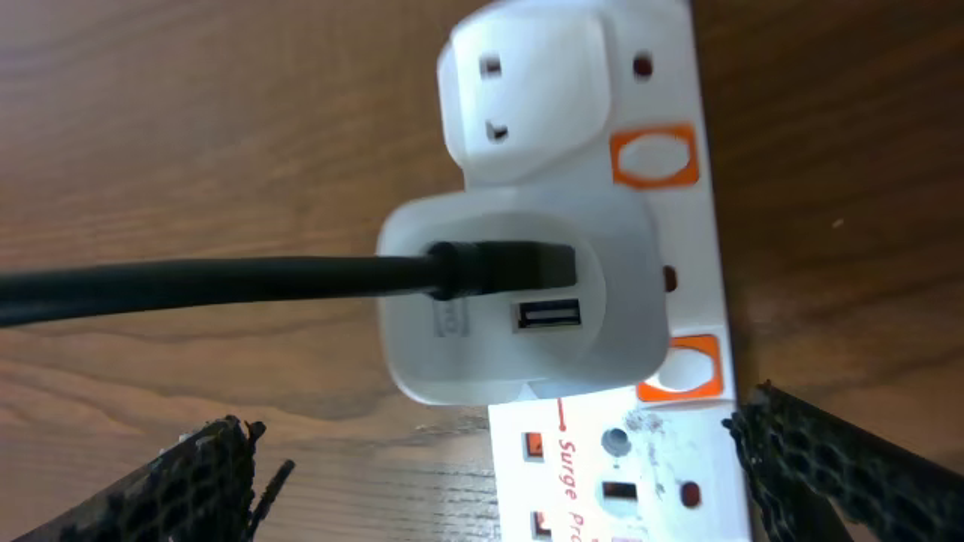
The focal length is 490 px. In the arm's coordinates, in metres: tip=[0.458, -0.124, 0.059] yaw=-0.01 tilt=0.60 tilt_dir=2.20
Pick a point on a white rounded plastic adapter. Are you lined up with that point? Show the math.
White rounded plastic adapter: pixel (467, 360)
Going straight down, the gripper lands at: (538, 399)
Error right in the image ~ -0.008 m
Error up in the image ~ 0.015 m
Image right, in the arm's axes = (cos(yaw), sin(yaw)) = (cos(-0.01), sin(-0.01)) = (1.000, -0.010)
Image up, in the arm's axes = (-sin(yaw), cos(yaw)) = (0.010, 1.000)
Move = error right * image right + error up * image up = -0.008 * (1.000, -0.010) + 0.015 * (0.010, 1.000) = (-0.008, 0.015) m
Target = tip + move = (0.458, -0.124) + (-0.008, 0.015) = (0.450, -0.109) m
Distance to move = sqrt((-0.008)**2 + 0.015**2) = 0.017 m
Lined up (within 0.02 m)? 0.017 < 0.02, so yes
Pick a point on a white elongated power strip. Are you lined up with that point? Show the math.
White elongated power strip: pixel (618, 465)
Going straight down, the gripper lands at: (538, 399)
Error right in the image ~ 0.021 m
Error up in the image ~ -0.016 m
Image right, in the arm's axes = (cos(yaw), sin(yaw)) = (cos(-0.01), sin(-0.01)) = (1.000, -0.010)
Image up, in the arm's axes = (-sin(yaw), cos(yaw)) = (0.010, 1.000)
Move = error right * image right + error up * image up = 0.021 * (1.000, -0.010) + (-0.016) * (0.010, 1.000) = (0.021, -0.016) m
Target = tip + move = (0.458, -0.124) + (0.021, -0.016) = (0.479, -0.140) m
Distance to move = sqrt(0.021**2 + (-0.016)**2) = 0.026 m
Lined up (within 0.02 m)? 0.026 >= 0.02, so no
